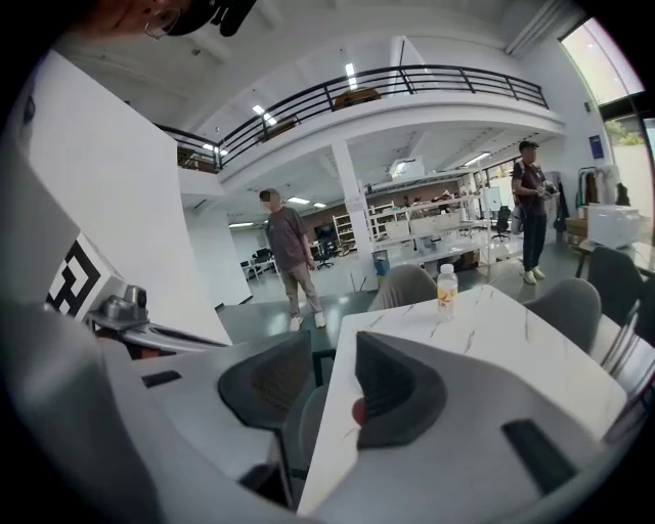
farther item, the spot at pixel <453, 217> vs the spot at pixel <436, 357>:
spot at pixel <453, 217>
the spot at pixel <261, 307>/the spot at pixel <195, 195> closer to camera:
spot at pixel <195, 195>
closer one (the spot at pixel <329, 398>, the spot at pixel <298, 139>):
spot at pixel <329, 398>
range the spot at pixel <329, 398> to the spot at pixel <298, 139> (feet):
9
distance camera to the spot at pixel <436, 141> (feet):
8
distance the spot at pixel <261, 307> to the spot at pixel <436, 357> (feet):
11
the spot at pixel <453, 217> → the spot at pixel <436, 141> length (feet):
7
